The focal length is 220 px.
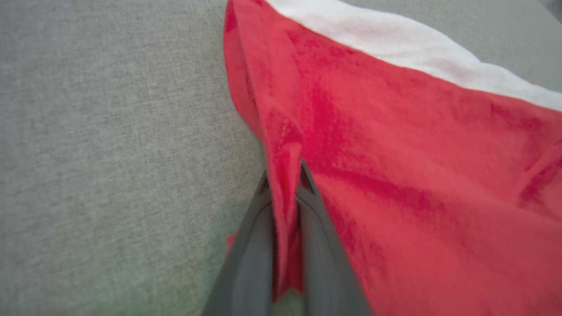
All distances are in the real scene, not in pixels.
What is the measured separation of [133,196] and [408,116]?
0.484 feet

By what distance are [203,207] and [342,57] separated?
0.115 metres

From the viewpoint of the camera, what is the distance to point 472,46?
0.177 meters

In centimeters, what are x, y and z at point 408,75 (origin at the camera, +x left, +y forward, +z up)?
(-8.2, 13.5, 4.9)

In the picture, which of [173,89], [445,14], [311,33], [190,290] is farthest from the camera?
[445,14]

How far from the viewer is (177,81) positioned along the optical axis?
0.100 m

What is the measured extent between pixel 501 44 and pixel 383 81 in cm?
17.5

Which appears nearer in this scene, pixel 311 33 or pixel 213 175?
pixel 213 175

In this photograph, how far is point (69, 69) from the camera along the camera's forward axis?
92 mm

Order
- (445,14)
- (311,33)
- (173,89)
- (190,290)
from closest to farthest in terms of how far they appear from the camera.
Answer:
1. (190,290)
2. (173,89)
3. (311,33)
4. (445,14)

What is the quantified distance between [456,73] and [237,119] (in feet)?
0.482

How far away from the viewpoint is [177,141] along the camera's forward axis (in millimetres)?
90

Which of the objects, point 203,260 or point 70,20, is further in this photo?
point 70,20

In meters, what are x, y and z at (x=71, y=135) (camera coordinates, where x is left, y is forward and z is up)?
(0.084, 0.082, 0.006)

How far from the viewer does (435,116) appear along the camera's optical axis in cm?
13.1

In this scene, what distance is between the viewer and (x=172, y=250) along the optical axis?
3.01 inches

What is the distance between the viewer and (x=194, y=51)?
0.359ft

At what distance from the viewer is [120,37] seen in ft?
0.340

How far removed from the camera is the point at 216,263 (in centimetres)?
7.8

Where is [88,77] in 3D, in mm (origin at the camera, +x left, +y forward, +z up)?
(87, 92, 34)

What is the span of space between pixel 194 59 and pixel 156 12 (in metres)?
0.041

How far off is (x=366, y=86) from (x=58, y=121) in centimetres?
15.3
